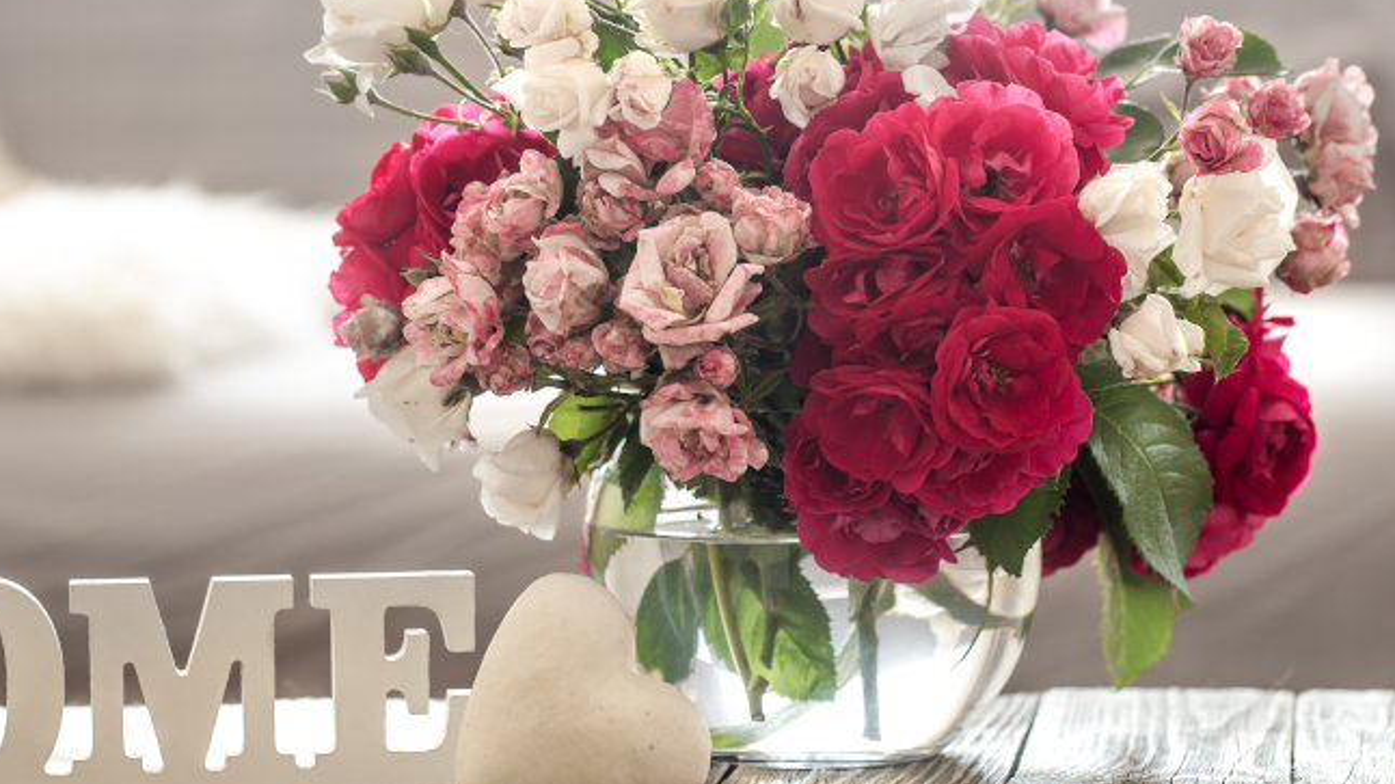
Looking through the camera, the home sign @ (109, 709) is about 912 millimeters away.
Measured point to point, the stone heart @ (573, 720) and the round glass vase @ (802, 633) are 98 millimeters apart.
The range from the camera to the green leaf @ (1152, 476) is 874 millimeters.
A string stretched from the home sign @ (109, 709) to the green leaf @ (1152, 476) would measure 388 millimeters.
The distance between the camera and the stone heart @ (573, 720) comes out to 854 millimeters.
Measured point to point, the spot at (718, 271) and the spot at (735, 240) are 13 millimeters apart.
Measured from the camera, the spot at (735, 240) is 820 millimeters away.
